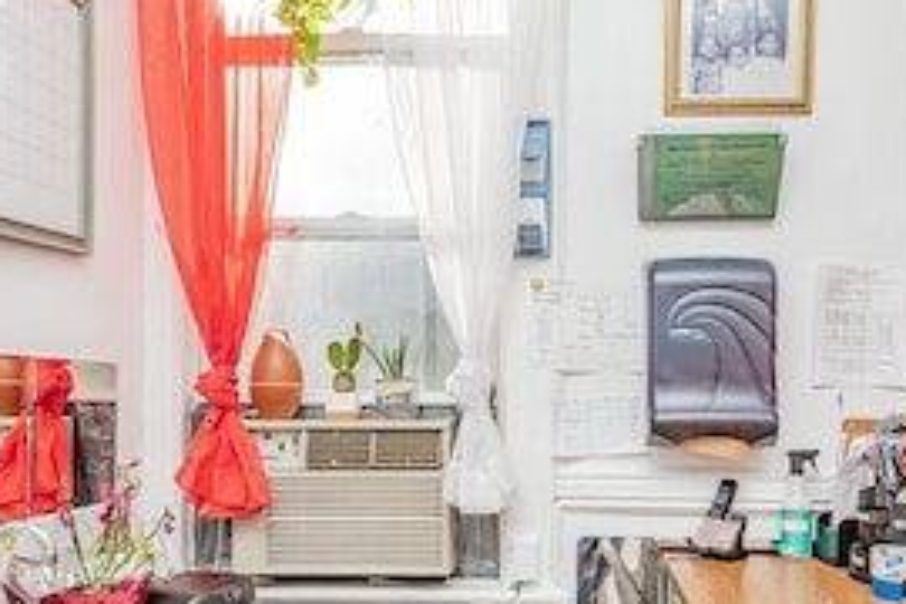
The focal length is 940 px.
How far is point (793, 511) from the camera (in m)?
2.150
